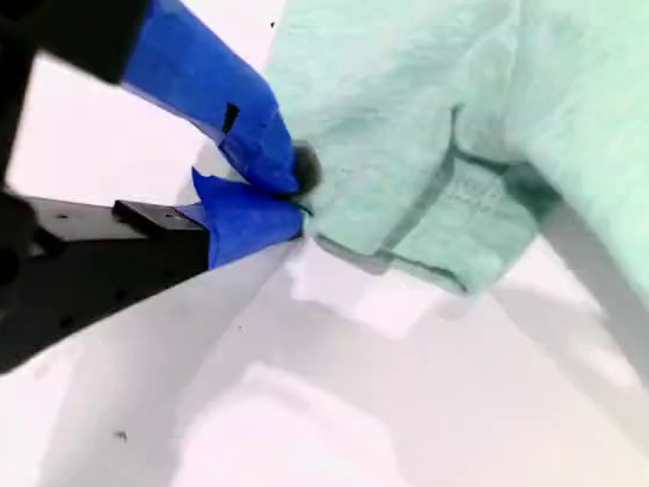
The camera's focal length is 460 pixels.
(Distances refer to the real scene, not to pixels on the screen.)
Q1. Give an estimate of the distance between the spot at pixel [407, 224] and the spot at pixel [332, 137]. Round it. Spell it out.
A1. three centimetres

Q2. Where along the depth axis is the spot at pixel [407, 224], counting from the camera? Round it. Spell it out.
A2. twelve centimetres

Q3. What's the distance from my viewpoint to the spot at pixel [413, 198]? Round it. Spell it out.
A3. twelve centimetres

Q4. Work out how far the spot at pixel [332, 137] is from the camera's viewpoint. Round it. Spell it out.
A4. thirteen centimetres

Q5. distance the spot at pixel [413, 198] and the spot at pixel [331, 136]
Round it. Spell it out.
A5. three centimetres

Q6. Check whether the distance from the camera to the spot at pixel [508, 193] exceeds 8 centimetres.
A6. yes

